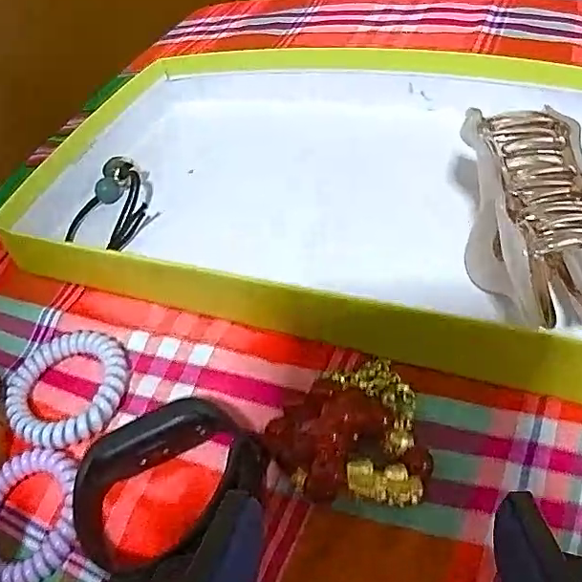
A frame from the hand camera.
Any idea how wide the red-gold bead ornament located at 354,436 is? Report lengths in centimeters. 4.2 centimetres
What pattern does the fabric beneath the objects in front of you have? A multicolored plaid
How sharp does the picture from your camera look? It looks somewhat soft and grainy, with little fine detail.
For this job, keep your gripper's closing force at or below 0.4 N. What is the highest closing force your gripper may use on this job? 0.4 N
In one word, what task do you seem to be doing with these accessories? Sorting
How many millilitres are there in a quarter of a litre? 250 millilitres
